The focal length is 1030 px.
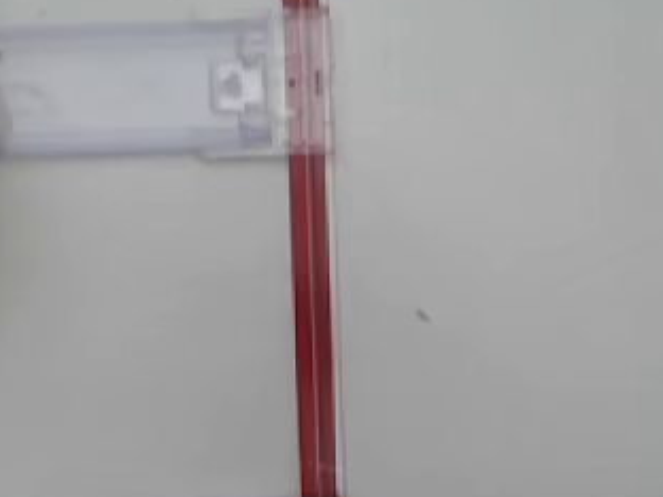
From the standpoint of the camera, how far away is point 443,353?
28.3 cm

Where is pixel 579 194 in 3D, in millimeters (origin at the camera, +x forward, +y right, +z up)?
(282, 66, 14)

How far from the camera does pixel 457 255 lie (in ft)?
0.926

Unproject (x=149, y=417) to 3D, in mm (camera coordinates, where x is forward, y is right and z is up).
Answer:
(282, -50, -46)

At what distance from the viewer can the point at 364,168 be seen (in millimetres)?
280

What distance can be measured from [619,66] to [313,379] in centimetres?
11.6

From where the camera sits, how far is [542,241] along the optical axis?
11.13 inches

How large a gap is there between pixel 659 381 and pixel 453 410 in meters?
0.056

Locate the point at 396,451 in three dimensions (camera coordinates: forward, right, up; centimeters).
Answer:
(28.4, 1.8, -5.6)

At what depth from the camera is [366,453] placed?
0.284m

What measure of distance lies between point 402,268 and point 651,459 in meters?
0.086

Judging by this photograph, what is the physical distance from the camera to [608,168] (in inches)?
11.11

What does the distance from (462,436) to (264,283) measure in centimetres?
6.9

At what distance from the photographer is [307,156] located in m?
0.279

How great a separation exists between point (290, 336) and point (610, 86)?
0.355 feet

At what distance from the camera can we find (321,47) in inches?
10.93

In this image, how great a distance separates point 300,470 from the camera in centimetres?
28.3

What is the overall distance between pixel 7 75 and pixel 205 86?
53 millimetres
